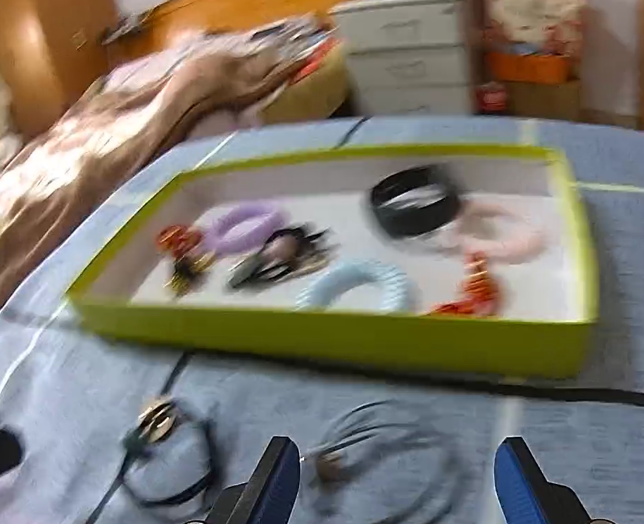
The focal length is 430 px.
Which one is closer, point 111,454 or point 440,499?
point 440,499

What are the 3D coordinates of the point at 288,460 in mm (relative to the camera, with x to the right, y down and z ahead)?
(-10, 50, 103)

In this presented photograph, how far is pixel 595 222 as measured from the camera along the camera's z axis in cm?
21.3

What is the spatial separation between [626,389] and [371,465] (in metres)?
0.103

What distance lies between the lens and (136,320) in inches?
8.25

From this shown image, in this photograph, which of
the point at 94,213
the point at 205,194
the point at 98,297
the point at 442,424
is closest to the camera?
the point at 442,424

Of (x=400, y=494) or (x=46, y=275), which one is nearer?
(x=400, y=494)

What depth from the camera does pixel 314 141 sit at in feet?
1.275

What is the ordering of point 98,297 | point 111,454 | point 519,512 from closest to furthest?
1. point 519,512
2. point 111,454
3. point 98,297

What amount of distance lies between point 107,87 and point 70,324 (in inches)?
80.38

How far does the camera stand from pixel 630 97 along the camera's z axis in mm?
1301

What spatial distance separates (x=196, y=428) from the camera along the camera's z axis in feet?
0.558

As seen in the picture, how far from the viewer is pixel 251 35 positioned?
1535 mm

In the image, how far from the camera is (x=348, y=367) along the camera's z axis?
0.175m

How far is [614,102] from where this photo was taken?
1352mm

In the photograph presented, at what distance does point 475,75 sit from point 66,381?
1409 millimetres

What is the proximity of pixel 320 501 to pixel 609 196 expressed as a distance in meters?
0.243

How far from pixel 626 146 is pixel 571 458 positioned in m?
0.275

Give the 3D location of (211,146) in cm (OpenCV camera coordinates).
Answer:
(-12.5, -13.0, 46.4)

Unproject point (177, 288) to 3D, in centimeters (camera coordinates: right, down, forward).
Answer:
(-8.6, 1.3, 24.8)

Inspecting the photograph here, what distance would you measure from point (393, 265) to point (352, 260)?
23mm

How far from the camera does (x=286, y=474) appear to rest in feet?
0.327

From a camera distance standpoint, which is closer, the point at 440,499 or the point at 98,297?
the point at 440,499
